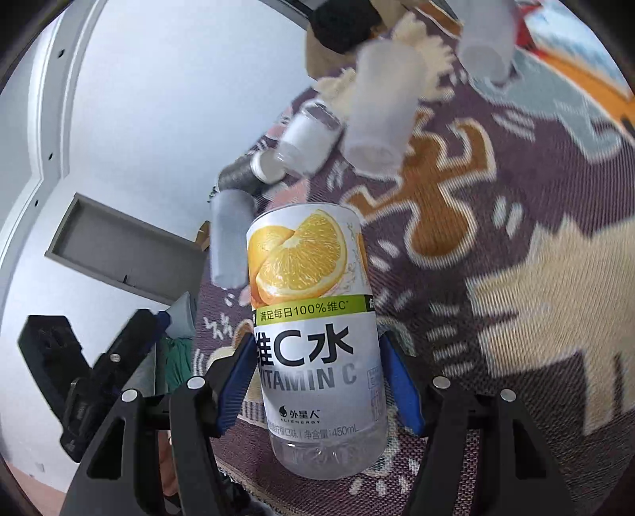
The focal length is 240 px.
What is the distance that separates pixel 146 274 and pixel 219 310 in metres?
2.438

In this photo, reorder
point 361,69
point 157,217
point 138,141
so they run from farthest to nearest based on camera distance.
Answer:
point 157,217 > point 138,141 > point 361,69

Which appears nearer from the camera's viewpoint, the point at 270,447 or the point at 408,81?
the point at 408,81

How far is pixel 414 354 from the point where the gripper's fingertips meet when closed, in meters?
0.070

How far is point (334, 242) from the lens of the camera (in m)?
0.107

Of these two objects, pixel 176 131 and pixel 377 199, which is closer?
pixel 377 199

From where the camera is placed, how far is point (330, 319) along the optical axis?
0.321 feet

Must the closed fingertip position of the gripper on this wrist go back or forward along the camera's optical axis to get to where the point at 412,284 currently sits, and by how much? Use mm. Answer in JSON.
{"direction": "forward", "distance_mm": 38}

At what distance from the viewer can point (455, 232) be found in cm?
15.3

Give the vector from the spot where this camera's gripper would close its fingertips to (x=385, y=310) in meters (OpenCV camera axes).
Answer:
(0.050, -0.007, 0.048)

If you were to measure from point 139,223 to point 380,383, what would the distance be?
3008mm

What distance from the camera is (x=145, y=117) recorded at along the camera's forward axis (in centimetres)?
128.9

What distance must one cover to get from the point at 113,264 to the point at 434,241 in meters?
2.790

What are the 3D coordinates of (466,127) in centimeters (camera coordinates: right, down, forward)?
(13.6, -13.2, 16.2)

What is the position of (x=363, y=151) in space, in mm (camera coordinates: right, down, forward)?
(40, -107, 194)

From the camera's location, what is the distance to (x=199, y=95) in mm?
1266

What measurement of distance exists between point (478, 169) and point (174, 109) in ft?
6.729

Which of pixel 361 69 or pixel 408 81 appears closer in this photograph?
pixel 408 81

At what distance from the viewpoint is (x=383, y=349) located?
108 millimetres

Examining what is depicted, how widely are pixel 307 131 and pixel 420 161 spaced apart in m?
0.155

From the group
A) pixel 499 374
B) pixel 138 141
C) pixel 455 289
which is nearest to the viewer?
pixel 499 374

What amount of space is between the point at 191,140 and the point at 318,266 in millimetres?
2129

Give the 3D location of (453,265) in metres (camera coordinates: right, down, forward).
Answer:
(0.092, -0.004, 0.147)

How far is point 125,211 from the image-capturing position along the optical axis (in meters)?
2.173

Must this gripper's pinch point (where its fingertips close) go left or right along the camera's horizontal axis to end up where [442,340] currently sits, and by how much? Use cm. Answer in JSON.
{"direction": "right", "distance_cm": 7.9}

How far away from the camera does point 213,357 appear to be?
1.180 ft

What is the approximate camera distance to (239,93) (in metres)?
1.319
